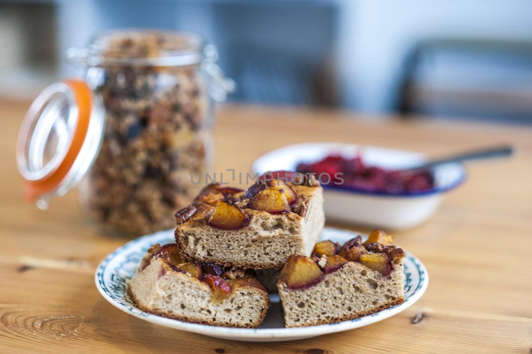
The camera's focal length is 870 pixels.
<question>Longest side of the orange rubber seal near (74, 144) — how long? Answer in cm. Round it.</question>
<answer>10</answer>
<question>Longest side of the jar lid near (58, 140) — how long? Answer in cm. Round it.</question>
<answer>10</answer>
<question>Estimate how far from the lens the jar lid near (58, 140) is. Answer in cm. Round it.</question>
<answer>72</answer>
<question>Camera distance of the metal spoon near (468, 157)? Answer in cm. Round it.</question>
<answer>75</answer>
